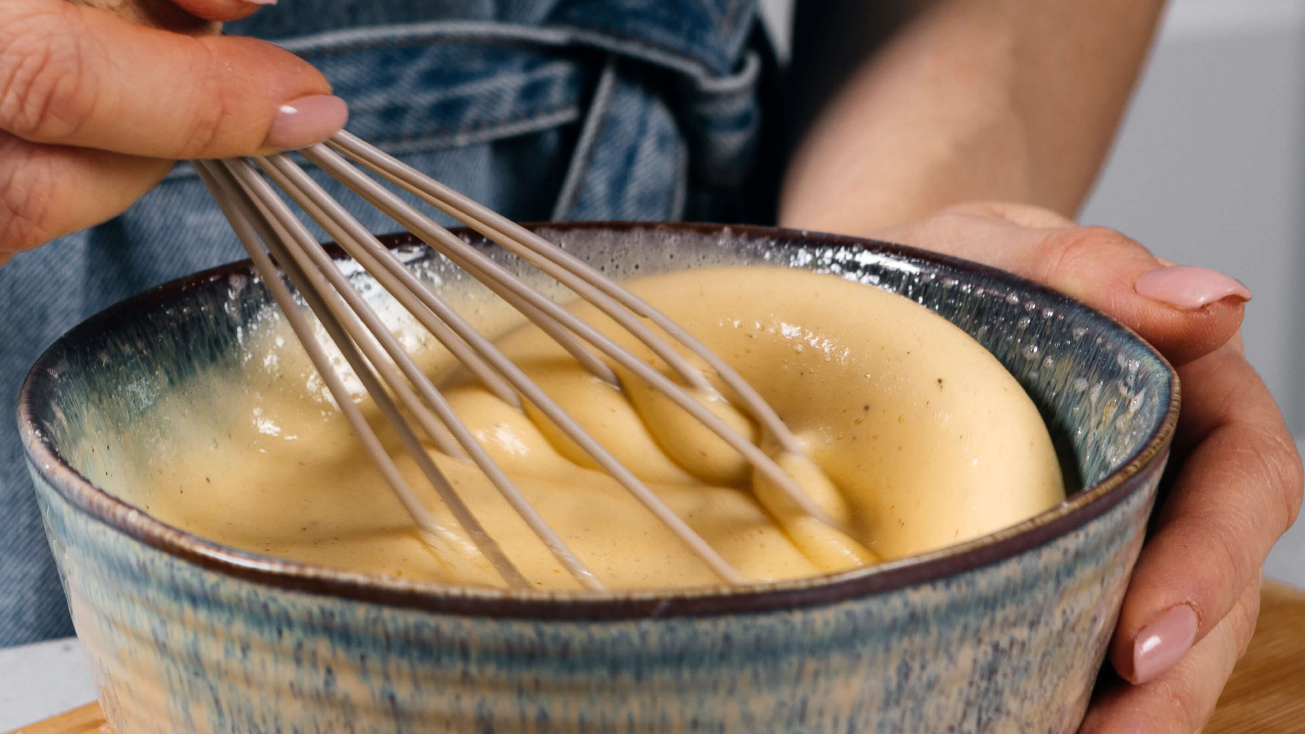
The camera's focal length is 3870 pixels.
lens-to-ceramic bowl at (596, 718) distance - 54 cm.
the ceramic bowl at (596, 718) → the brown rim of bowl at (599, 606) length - 2 cm.
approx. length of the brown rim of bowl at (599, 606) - 16 cm.
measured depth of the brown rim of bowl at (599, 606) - 53 cm.
